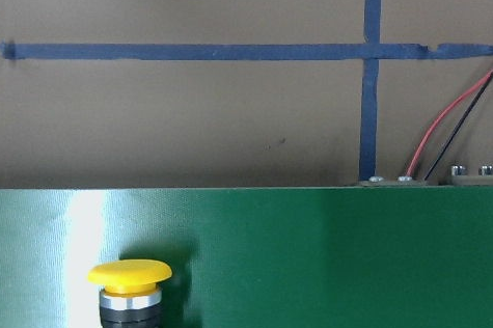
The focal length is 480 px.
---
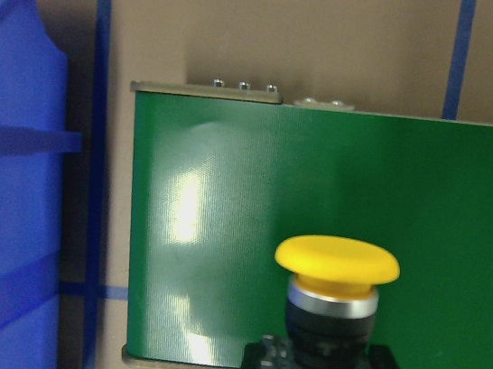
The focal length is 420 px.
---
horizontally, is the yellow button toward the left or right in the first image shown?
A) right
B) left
B)
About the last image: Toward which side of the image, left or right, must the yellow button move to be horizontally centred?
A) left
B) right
A)
